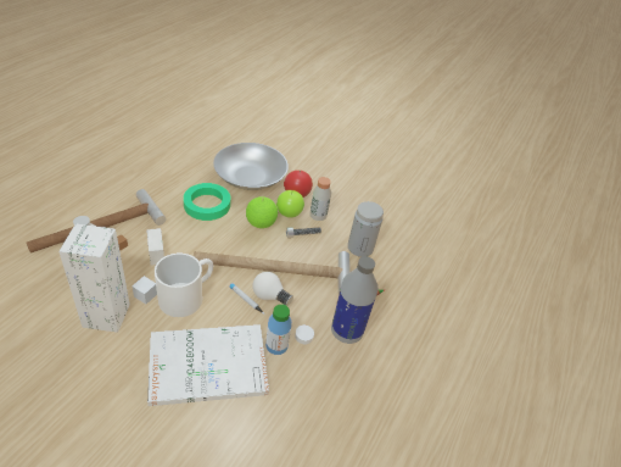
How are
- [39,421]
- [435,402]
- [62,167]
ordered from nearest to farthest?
[39,421] → [435,402] → [62,167]

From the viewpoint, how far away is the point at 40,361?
0.89m

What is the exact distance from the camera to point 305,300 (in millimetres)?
1064

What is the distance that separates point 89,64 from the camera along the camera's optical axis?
167.3cm

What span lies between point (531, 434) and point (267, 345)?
49.2cm

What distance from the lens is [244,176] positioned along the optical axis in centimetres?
133.4

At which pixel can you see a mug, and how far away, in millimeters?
(177, 276), 1034 millimeters

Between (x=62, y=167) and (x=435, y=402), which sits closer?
(x=435, y=402)

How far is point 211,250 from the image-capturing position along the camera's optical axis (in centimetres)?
113.3

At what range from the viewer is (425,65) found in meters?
1.97

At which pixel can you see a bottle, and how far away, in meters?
(279, 331), 0.910 meters

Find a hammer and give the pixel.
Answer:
(105, 221)

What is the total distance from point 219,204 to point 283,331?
422 mm

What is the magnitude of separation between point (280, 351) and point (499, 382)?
1.375 ft

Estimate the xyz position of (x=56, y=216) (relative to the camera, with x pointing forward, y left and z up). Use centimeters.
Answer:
(115.0, 58.0, 3.9)

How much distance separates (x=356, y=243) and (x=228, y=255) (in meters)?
0.28

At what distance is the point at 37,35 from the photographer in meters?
1.77

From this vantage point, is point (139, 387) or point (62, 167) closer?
point (139, 387)

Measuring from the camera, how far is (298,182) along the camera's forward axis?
1253mm

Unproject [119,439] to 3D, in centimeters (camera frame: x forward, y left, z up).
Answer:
(81.0, 30.5, -33.0)
